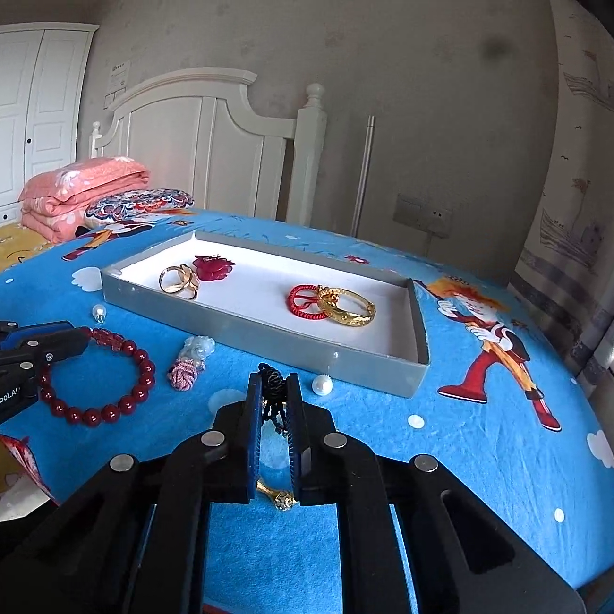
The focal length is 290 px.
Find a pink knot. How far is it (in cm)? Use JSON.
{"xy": [182, 374], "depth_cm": 17.7}
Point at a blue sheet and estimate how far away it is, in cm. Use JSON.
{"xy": [277, 555], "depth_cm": 9.6}
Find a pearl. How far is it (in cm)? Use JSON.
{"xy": [321, 384], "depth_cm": 18.6}
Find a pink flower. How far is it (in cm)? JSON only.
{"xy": [211, 267], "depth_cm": 30.7}
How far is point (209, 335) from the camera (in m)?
0.225
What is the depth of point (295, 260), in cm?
35.2
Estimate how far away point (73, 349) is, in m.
0.157
